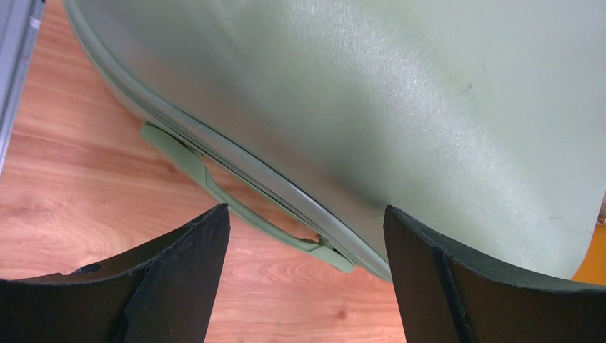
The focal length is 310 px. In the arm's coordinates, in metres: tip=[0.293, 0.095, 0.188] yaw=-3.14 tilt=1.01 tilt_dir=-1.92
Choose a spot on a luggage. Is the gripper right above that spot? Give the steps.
Luggage: at (429, 107)
Spot straight below the gripper: (217, 195)
Offset right in the image: about 0.039 m
Offset up in the image: about 0.047 m
Image right, in the arm's axes = (cos(yaw), sin(yaw)) = (cos(-3.14), sin(-3.14)) = (-1.000, -0.002)
Image up, in the arm's axes = (-sin(yaw), cos(yaw)) = (0.002, -1.000)
Move = offset right * image right + offset up * image up = 0.039 * (-1.000, -0.002) + 0.047 * (0.002, -1.000) = (-0.039, -0.047) m
New position = tip + move = (0.293, 0.095) + (-0.039, -0.047) = (0.254, 0.048) m
Distance to move = sqrt((-0.039)^2 + (-0.047)^2) = 0.061 m
Lined up (within 0.02 m)? 0.061 >= 0.02, so no
